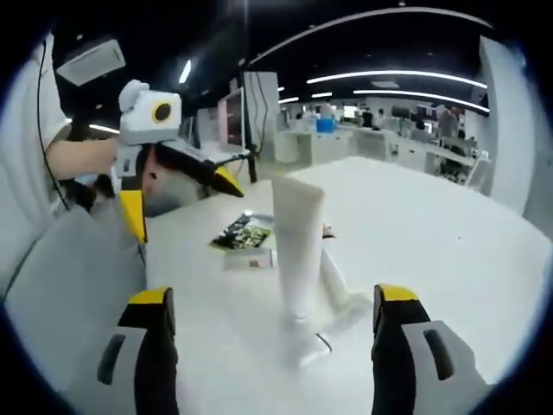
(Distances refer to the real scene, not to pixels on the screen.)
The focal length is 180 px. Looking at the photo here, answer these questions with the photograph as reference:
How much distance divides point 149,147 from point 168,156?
0.102 ft

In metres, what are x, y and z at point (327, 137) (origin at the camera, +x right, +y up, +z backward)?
(0.845, 1.101, -2.598)

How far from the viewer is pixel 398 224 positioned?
376 mm

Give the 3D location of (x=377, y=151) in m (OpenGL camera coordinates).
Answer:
(1.129, 0.624, -1.694)

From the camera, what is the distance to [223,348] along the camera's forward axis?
0.581 feet

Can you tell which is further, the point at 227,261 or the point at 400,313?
the point at 227,261

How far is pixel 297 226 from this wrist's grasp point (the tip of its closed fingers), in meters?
0.044

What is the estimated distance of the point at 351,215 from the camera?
440 millimetres

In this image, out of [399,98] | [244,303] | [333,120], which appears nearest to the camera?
[244,303]

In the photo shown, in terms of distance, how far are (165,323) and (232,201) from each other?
539 millimetres

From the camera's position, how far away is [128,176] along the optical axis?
0.501 ft

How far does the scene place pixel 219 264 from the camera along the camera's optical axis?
328mm

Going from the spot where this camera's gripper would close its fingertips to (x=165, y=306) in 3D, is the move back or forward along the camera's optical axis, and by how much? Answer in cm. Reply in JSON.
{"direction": "back", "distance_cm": 4.9}

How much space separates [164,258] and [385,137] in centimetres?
202.3

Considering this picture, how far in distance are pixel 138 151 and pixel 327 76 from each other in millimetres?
5289

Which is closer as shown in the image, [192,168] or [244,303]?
[192,168]

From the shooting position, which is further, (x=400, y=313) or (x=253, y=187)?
(x=253, y=187)

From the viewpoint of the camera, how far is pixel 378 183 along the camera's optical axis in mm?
630

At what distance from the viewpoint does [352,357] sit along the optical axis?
0.148 metres

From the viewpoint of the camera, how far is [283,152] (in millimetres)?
3701

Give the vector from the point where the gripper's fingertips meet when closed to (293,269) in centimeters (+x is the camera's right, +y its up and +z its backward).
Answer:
(0.7, 0.2, -2.8)

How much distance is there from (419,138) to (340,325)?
14.159 ft

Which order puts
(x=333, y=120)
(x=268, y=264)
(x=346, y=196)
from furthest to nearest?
(x=333, y=120) > (x=346, y=196) > (x=268, y=264)

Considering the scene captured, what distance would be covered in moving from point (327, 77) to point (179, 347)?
5.457m

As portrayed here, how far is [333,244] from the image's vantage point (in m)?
0.290

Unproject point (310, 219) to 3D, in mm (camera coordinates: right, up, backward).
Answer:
(26, -7, -124)

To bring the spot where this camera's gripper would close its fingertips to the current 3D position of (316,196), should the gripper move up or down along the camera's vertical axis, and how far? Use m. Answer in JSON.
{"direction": "up", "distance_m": 0.063}
